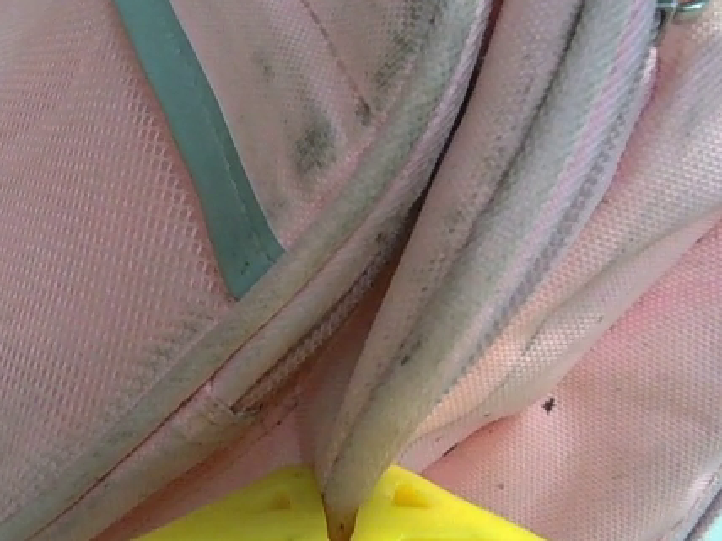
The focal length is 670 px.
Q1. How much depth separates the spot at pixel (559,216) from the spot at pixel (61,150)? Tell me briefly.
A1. Approximately 3.9 cm.

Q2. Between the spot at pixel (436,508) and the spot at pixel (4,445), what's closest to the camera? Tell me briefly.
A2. The spot at pixel (436,508) is closer to the camera.

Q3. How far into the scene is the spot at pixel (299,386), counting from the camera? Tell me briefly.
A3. 9.0 cm, roughly.

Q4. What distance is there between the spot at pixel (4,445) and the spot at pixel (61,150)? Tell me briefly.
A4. About 5.0 cm apart.

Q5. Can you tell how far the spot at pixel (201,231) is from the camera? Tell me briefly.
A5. 9.2 cm.

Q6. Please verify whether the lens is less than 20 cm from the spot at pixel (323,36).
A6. Yep

